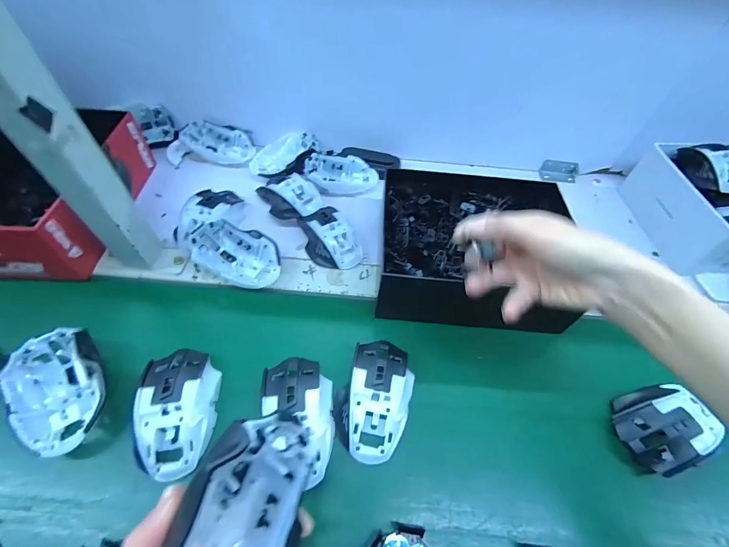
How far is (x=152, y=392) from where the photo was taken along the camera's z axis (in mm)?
309

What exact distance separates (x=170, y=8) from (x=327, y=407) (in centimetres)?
64.1

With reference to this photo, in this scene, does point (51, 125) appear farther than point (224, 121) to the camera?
No

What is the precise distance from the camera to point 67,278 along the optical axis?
393mm

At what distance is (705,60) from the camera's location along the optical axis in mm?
880

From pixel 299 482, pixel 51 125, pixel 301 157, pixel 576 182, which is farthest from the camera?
pixel 576 182

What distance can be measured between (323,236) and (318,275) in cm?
5.1

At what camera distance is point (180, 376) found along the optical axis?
324 millimetres

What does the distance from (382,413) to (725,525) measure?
0.320 m

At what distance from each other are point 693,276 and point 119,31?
2.927ft

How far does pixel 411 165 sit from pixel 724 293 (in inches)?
18.74

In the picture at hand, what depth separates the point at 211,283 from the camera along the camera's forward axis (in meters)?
0.425

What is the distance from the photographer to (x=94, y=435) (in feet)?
1.061

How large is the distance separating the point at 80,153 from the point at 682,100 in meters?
1.394

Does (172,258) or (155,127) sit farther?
(155,127)

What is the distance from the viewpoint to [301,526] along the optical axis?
0.667ft

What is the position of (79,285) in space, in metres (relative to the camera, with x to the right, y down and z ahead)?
(-0.348, 0.014, 0.413)

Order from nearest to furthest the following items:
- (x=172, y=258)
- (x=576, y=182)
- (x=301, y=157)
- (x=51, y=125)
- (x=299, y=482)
(x=299, y=482) → (x=51, y=125) → (x=172, y=258) → (x=301, y=157) → (x=576, y=182)

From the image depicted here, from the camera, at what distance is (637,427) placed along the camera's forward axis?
1.077 feet

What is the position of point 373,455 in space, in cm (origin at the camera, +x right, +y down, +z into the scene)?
(0.8, 16.8, 31.2)

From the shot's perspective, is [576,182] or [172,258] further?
[576,182]

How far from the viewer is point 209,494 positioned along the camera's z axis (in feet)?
0.578

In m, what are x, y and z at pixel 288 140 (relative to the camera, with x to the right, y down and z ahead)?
(-0.126, -0.221, 0.560)
